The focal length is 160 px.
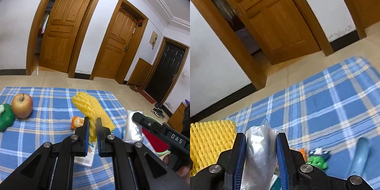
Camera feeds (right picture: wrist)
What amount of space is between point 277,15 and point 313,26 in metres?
0.50

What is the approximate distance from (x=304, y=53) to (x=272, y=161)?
1981 millimetres

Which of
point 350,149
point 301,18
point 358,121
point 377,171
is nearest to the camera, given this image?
point 377,171

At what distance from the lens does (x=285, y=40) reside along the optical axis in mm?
1966

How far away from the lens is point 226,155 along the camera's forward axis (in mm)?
94

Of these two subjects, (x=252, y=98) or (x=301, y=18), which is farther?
(x=252, y=98)

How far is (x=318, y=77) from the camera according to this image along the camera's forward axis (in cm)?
37.9

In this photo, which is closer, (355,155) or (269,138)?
(269,138)

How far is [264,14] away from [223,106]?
131.2cm

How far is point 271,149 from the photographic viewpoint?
11.4 centimetres

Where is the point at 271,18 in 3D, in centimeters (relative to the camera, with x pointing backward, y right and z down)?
(-181.5, -13.7, -93.0)

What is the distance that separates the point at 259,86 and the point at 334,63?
2.964 feet

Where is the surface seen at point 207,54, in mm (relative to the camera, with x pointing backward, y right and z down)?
(-1670, -876, -467)

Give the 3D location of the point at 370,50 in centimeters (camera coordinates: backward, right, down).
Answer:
(-134.8, 82.0, -41.4)

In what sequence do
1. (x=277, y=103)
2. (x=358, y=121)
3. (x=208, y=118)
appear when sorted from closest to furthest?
(x=358, y=121) < (x=277, y=103) < (x=208, y=118)

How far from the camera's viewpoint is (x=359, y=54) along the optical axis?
140.3cm

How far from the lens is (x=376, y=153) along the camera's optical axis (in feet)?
0.56

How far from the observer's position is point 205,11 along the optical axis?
138.9cm

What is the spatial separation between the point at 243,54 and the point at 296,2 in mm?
828

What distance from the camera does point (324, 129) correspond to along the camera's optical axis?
25.1 cm

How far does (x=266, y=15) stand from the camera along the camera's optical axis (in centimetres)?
180.6

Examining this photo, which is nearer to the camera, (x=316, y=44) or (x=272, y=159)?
(x=272, y=159)

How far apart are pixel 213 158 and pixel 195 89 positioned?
208.1 centimetres
